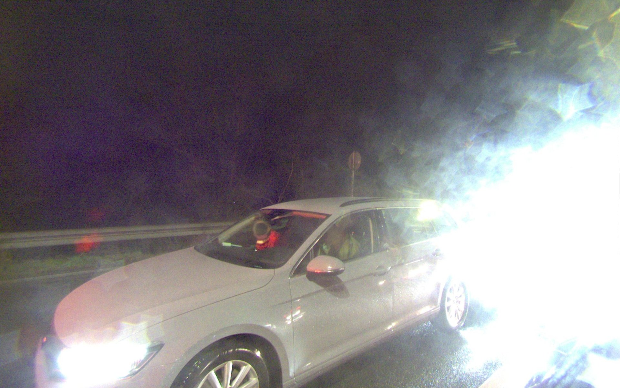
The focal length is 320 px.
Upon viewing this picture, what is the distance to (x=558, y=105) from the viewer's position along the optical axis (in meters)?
41.5

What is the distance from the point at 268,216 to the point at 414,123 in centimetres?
2500

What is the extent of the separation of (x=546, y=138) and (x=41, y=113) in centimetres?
4586

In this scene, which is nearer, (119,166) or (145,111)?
(145,111)

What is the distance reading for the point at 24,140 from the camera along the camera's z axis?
19.9 meters

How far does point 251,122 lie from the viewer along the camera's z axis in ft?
55.2

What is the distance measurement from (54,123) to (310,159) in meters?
17.6

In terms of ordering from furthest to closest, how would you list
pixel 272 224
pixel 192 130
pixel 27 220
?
pixel 27 220 → pixel 192 130 → pixel 272 224

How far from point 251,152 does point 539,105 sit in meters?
43.7

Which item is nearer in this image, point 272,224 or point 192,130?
point 272,224

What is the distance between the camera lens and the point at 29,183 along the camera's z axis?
21.2 m

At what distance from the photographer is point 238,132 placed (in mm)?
16923

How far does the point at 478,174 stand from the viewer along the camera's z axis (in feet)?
101

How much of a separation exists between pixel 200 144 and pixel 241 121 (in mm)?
2727

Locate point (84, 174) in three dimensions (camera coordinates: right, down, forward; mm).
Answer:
(-35173, -2460, 50984)

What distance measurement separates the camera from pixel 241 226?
11.8 ft

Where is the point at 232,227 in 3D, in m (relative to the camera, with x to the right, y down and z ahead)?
(-0.83, 0.40, 3.60)

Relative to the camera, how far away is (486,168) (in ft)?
101

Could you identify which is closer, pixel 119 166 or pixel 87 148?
pixel 87 148

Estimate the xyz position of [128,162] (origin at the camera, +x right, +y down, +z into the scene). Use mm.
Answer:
(-7425, -1125, 13396)

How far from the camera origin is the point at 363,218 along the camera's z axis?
312cm

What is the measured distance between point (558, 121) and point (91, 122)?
141 feet

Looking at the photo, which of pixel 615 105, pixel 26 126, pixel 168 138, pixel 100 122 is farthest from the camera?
pixel 26 126
